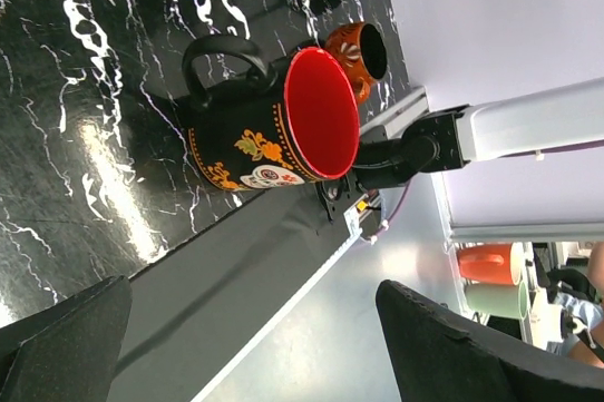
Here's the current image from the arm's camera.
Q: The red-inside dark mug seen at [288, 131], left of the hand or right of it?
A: right
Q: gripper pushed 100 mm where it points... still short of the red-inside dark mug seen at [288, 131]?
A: yep
